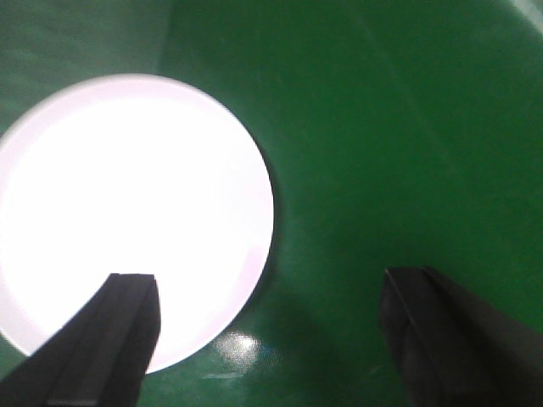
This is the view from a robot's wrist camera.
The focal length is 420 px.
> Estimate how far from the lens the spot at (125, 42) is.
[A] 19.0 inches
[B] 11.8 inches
[B]
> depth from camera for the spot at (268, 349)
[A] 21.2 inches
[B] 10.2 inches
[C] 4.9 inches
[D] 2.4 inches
[B]
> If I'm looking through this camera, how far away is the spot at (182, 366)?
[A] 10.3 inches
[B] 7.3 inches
[A]
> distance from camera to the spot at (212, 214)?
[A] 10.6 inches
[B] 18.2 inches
[A]
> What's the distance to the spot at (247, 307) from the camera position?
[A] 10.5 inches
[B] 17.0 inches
[A]
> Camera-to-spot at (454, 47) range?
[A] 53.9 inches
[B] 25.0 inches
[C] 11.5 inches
[C]
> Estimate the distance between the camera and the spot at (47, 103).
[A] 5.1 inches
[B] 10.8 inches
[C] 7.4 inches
[B]
